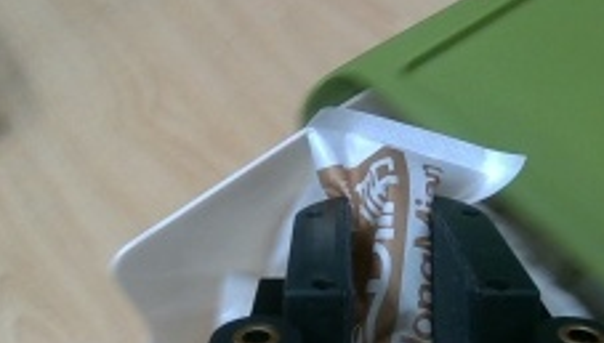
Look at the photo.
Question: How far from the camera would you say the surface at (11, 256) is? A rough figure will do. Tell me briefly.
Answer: Around 31cm.

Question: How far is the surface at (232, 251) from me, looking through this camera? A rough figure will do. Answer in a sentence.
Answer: It's roughly 19cm from the lens.

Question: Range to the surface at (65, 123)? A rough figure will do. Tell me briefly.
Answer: Close to 37cm.

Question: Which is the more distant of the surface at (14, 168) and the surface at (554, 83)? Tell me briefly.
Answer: The surface at (14, 168), by depth.

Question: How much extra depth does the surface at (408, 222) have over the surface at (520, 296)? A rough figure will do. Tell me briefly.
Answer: 3cm behind.

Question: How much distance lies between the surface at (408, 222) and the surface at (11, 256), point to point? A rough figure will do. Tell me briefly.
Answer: Roughly 27cm in a straight line.

